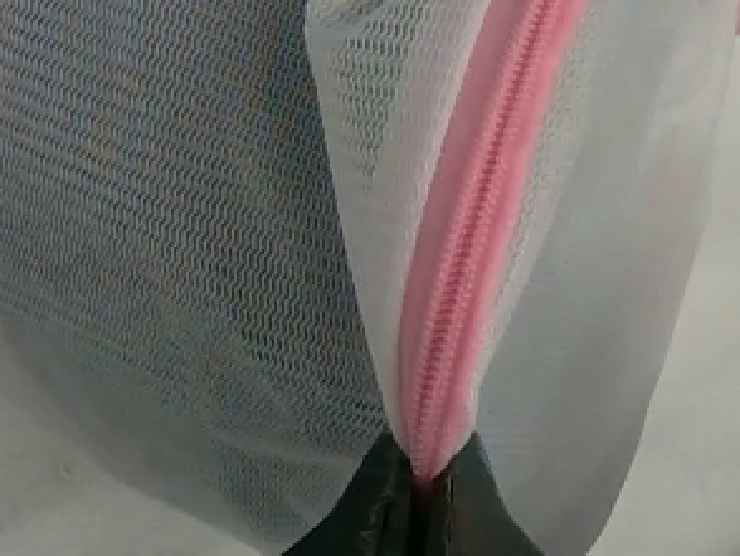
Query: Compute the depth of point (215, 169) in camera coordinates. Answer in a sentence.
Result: In camera coordinates, point (215, 169) has a depth of 14.3 cm.
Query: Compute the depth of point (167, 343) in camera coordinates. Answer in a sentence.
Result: In camera coordinates, point (167, 343) has a depth of 15.5 cm.
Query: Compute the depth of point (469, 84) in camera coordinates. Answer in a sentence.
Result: In camera coordinates, point (469, 84) has a depth of 11.9 cm.
